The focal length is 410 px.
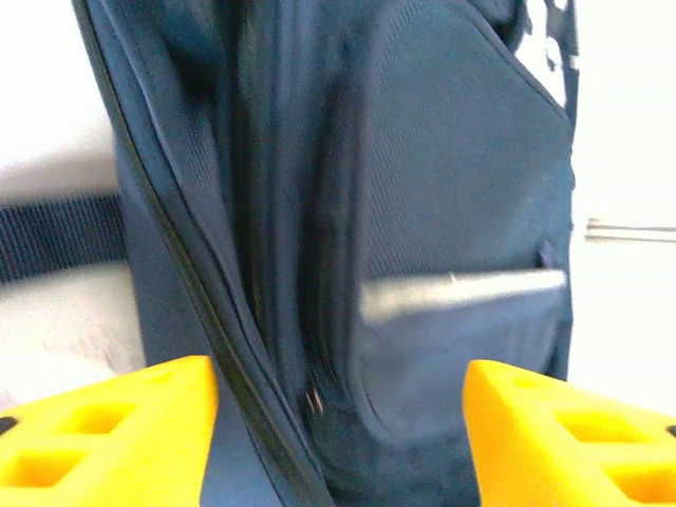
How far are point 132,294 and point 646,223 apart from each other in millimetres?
841

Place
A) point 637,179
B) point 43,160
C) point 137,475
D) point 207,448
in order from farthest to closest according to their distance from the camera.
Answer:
1. point 637,179
2. point 43,160
3. point 207,448
4. point 137,475

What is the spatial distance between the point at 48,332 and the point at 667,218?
2.812 ft

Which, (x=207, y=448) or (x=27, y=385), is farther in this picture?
(x=27, y=385)

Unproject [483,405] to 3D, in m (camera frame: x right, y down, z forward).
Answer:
(0.029, 0.031, 0.082)

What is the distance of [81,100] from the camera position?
0.124 meters

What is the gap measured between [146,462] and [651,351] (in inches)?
30.97

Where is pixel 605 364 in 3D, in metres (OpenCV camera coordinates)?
(0.436, 0.183, 0.662)

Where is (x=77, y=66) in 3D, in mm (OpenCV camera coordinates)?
(-78, -56, 123)

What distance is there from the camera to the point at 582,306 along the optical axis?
72.6 cm

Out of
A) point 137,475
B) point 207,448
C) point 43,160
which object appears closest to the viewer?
point 137,475

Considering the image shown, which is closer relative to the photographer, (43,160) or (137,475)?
(137,475)

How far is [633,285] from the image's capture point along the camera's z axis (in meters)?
0.699

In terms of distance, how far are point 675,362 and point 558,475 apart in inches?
29.59

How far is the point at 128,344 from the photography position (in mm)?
147

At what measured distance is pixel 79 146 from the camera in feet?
0.412

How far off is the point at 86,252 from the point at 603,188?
764mm

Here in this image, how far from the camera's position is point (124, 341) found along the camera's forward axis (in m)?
0.146

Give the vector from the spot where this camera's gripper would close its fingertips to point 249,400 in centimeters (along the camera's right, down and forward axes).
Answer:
(-2.6, 1.3, 2.1)

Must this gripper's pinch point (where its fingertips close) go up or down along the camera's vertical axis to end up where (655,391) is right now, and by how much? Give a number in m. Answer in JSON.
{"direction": "down", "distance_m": 0.179}

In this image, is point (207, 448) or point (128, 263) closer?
point (207, 448)

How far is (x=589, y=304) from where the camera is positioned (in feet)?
2.367

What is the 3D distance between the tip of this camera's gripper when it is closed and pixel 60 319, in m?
0.095

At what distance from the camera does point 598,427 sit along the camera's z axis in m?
0.069

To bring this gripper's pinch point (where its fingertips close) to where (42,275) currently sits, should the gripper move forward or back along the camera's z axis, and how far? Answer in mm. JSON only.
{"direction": "forward", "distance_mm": 30}

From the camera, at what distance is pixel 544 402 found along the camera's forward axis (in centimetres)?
7.0

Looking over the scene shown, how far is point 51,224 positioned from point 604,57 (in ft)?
1.871
